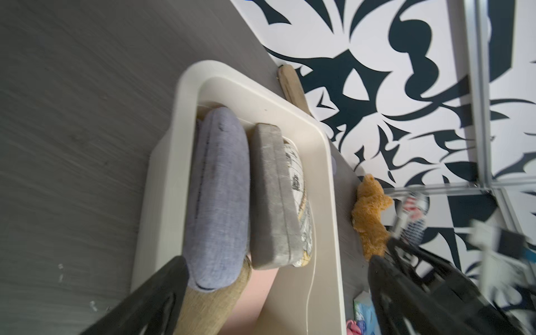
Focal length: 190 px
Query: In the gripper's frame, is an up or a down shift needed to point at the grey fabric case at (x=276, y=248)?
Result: down
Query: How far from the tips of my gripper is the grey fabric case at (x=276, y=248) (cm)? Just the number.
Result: 8.1
